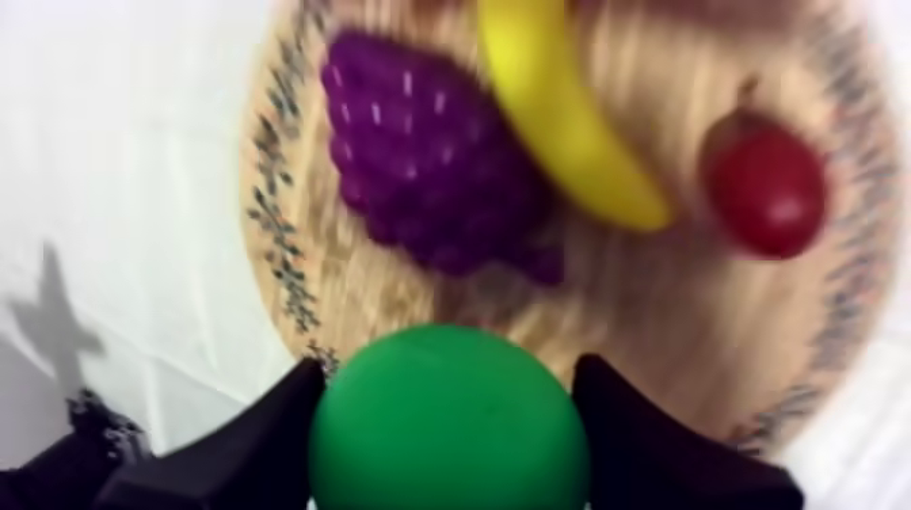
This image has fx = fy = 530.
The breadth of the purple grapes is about 6.4cm.
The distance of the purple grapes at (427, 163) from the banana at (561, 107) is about 5.0cm.
